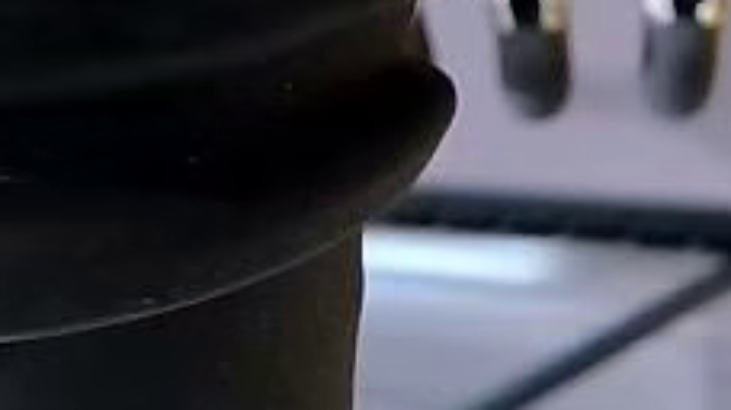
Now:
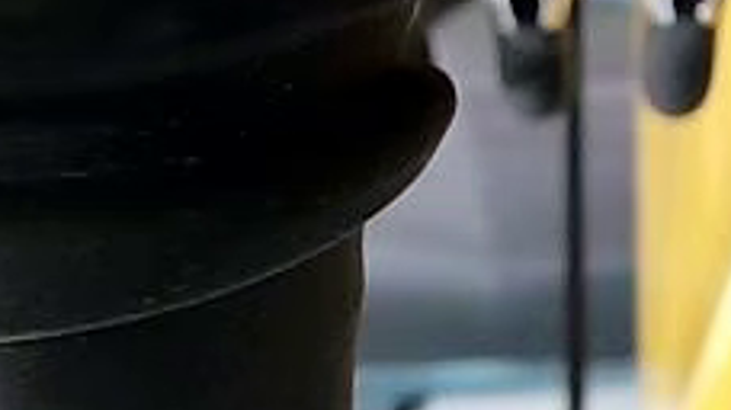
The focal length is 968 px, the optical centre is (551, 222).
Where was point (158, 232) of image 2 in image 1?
on the gripper
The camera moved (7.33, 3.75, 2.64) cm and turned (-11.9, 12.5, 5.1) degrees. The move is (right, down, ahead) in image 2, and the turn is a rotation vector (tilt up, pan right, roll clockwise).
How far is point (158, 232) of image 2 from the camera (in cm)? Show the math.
Same point in image 1: it moves with the camera, so can't triangulate
Depth by eye ≈ 6.3 cm
